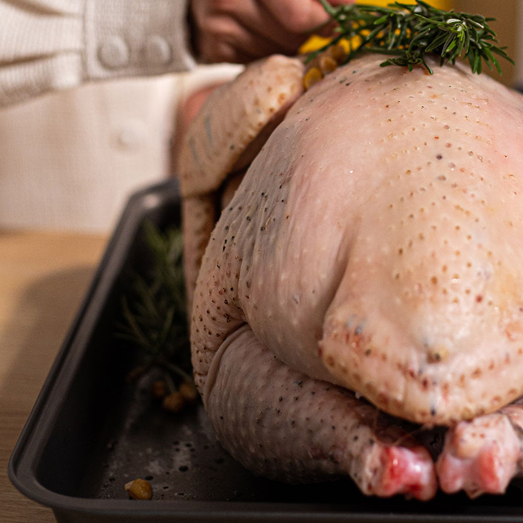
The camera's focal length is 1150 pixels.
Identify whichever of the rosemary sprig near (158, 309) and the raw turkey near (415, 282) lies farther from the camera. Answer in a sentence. Given the rosemary sprig near (158, 309) and the raw turkey near (415, 282), the farther one from the lens is the rosemary sprig.
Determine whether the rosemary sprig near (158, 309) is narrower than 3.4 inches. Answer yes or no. Yes.
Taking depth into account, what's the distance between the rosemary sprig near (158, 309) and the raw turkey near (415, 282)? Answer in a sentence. The rosemary sprig near (158, 309) and the raw turkey near (415, 282) sit about 33.5 centimeters from each other.
